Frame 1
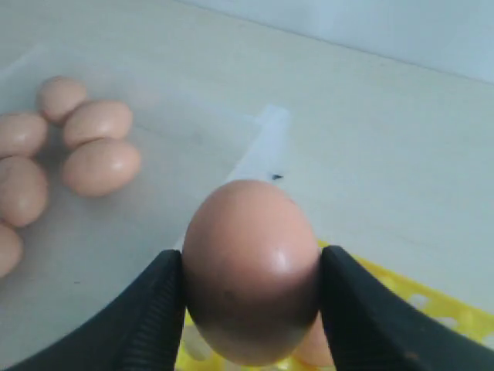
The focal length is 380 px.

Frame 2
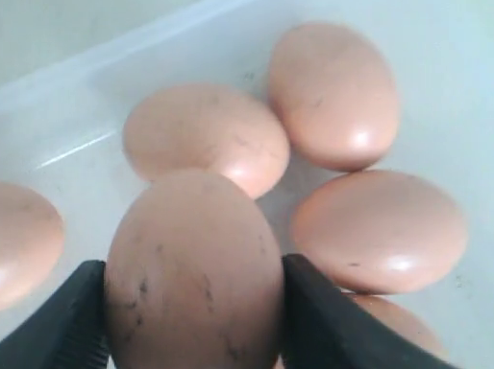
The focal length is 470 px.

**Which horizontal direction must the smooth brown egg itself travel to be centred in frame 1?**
right

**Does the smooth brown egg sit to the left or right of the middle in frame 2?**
right

